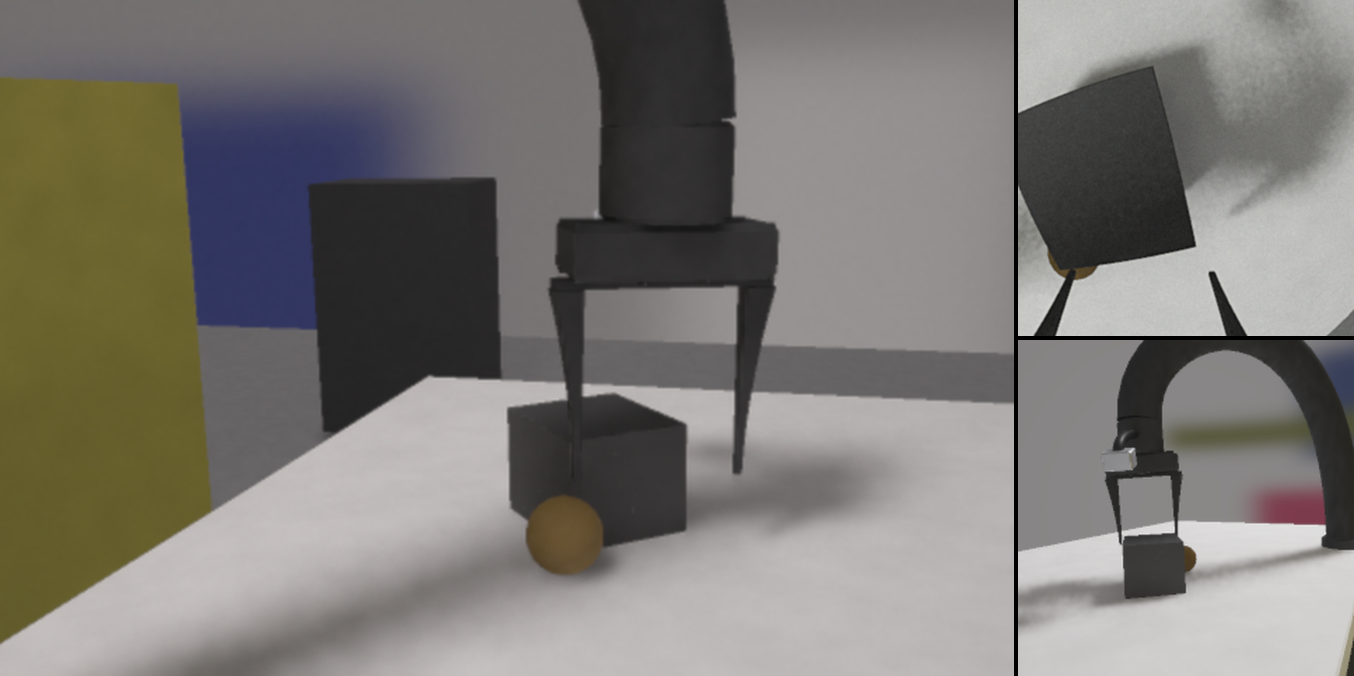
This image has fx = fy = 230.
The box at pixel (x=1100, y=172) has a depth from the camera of 9.4 centimeters.
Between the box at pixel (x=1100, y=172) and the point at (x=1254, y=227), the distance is 14.8 centimeters.
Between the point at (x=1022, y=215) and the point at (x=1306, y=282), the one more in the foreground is the point at (x=1022, y=215).
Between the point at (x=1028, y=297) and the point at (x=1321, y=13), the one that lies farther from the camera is the point at (x=1028, y=297).
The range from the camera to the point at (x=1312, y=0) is 14.2 centimeters.
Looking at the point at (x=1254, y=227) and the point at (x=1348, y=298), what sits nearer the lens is the point at (x=1254, y=227).
